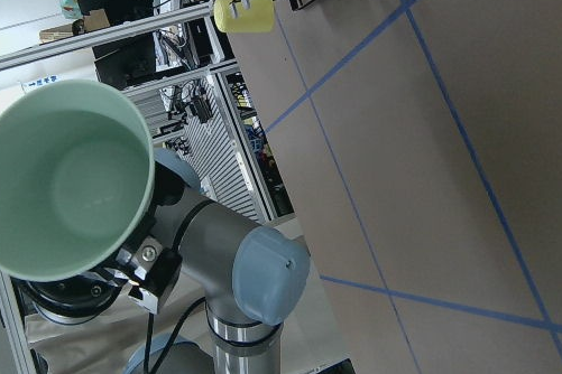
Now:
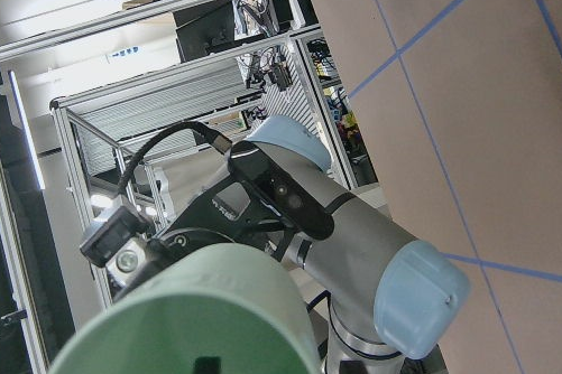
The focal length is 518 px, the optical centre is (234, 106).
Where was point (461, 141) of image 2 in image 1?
[367, 177]
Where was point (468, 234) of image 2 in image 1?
[376, 265]
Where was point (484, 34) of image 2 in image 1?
[382, 79]
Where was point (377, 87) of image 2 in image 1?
[291, 124]
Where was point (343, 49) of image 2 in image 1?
[259, 87]
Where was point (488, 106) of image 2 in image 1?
[388, 146]
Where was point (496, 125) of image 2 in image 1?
[396, 164]
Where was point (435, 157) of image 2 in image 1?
[345, 192]
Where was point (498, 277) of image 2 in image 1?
[404, 306]
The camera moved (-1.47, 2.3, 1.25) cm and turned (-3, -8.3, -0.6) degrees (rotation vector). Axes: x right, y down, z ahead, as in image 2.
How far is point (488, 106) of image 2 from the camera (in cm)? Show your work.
Match in image 1: (388, 146)
Lens distortion: small
With the camera's turn undone = (388, 146) rotated by (3, 8.3, 0.6) degrees = (473, 122)
Parallax in y = 122 - 106 = 16 px
Pixels from centre = 122 - 106 = 16 px
Depth = (focal length * move down - pixels from centre * move ahead) / parallax = (518 * 2.3 - 16 * 1.25) / 16 = (1191.4 - 20) / 16 = 1171.4 / 16 = 73.2 cm
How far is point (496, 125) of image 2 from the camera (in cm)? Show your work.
Match in image 1: (396, 164)
Lens distortion: small
With the camera's turn undone = (396, 164) rotated by (3, 8.3, 0.6) degrees = (481, 141)
Parallax in y = 141 - 125 = 16 px
Pixels from centre = 141 - 106 = 35 px
Depth = (focal length * move down - pixels from centre * move ahead) / parallax = (518 * 2.3 - 35 * 1.25) / 16 = (1191.4 - 43.75) / 16 = 1147.65 / 16 = 71.7 cm
